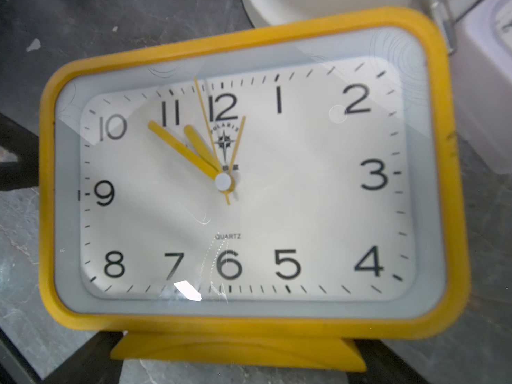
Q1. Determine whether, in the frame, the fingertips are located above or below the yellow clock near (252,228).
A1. Below.

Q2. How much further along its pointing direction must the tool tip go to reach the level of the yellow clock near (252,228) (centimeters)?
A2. 1.1

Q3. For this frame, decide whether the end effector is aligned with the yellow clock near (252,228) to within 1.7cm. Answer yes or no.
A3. No.

